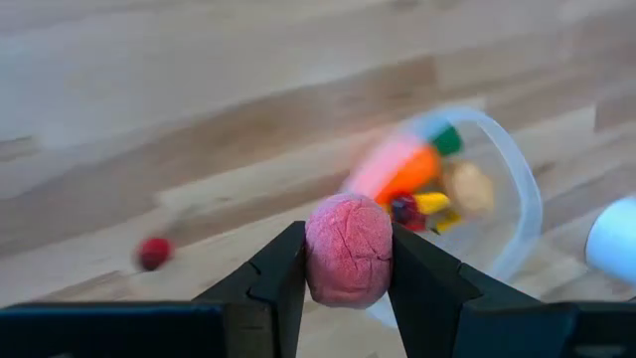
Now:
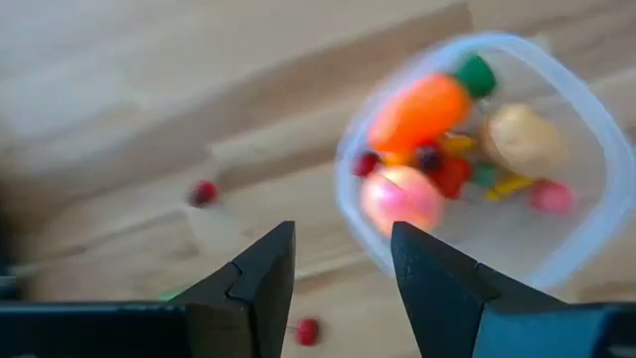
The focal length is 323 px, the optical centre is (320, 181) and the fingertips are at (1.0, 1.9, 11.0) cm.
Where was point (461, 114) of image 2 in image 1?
[432, 171]
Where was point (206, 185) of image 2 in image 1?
[159, 241]
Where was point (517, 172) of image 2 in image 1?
[460, 217]
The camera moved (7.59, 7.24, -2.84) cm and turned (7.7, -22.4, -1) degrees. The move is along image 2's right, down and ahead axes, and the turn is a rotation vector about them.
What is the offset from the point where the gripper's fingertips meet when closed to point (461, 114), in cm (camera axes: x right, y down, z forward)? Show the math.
Match in image 1: (432, 171)
Lens distortion: small
Without the rotation = (432, 171) rotated by (-7.7, 22.4, 1) degrees = (607, 222)
Disparity in x = 607 - 461 = 146 px
Pixels from centre = 607 - 320 = 287 px
Depth = (focal length * move right - pixels from centre * move ahead) / disparity = (323 * 7.59 - 287 * (-2.84)) / 146 = (2451.57 - (-815.08)) / 146 = 3266.65 / 146 = 22.4 cm
Right of the camera = (x - centre x) * depth / focal length = (461 - 320) * 22.4 / 323 = 9.8 cm
Down from the camera = (y - centre y) * depth / focal length = (114 - 181) * 22.4 / 323 = -4.6 cm
From the fingertips = (right, down, depth) - fingertips = (9.8, -4.6, 22.4) - (1.0, 1.9, 11.0) = (8.8, -6.5, 11.4) cm
Would the fingertips close on that exact spot? no
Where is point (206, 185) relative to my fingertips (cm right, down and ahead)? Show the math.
Match in image 1: (159, 241)
Lens distortion: small
Without the rotation = (159, 241) rotated by (-7.7, 22.4, 1) degrees = (293, 277)
Disparity in y = 277 - 185 = 92 px
Pixels from centre = 277 - 181 = 96 px
Depth = (focal length * move down - pixels from centre * move ahead) / disparity = (323 * 7.24 - 96 * (-2.84)) / 92 = (2338.52 - (-272.64)) / 92 = 2611.16 / 92 = 28.4 cm
Right of the camera = (x - centre x) * depth / focal length = (206 - 320) * 28.4 / 323 = -10.0 cm
Down from the camera = (y - centre y) * depth / focal length = (185 - 181) * 28.4 / 323 = 0.4 cm
From the fingertips = (right, down, depth) - fingertips = (-10.0, 0.4, 28.4) - (1.0, 1.9, 11.0) = (-11.0, -1.5, 17.4) cm
Would the fingertips close on that exact spot? no
